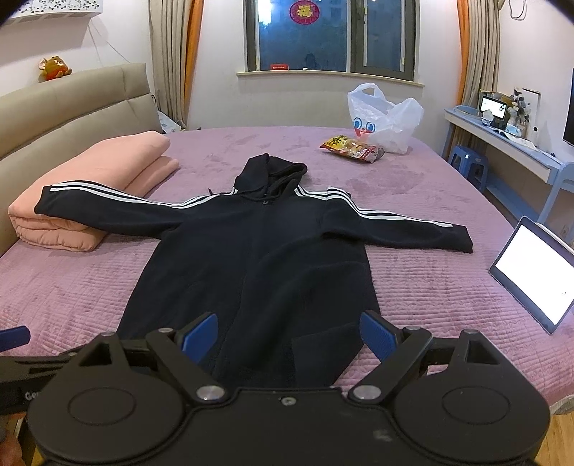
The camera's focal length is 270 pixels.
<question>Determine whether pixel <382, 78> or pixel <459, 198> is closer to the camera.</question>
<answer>pixel <459, 198></answer>
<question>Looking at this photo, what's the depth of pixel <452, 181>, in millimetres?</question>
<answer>950 mm</answer>
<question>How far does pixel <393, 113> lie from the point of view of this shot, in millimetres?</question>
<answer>1199 mm</answer>
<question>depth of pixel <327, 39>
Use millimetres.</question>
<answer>1740 mm</answer>
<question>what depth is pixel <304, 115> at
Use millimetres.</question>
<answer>2070 mm</answer>
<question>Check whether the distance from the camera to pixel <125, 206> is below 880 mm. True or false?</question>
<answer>true</answer>
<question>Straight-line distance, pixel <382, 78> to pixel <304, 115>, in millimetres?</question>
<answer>786 mm</answer>
